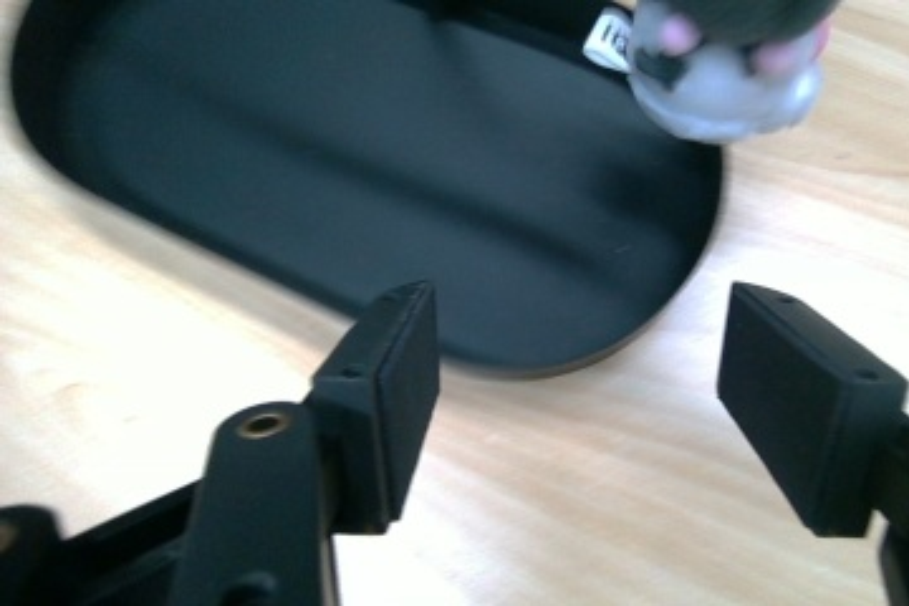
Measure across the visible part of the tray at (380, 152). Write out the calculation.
Actual size: about 26.6 cm
Opposite edges: (84, 188), (720, 188)
Size in pixels = 720 - 84 = 636 px
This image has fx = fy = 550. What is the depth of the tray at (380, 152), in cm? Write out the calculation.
Depth = focal length * actual size / size in pixels = 550 * 26.6 / 636 = 23.0 cm
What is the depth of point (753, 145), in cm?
22.5
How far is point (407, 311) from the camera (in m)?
0.093
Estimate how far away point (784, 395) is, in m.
0.087
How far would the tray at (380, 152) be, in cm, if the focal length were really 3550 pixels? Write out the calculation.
Depth = focal length * actual size / size in pixels = 3550 * 26.6 / 636 = 148.5 cm
